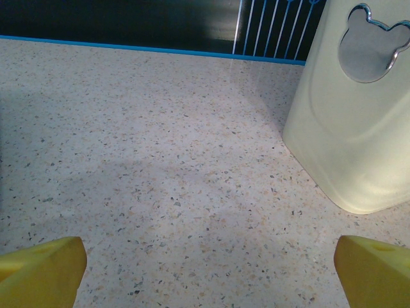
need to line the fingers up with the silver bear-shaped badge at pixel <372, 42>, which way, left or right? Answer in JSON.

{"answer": "right"}

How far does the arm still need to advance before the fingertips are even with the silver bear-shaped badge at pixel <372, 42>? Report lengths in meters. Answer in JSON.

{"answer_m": 0.100}

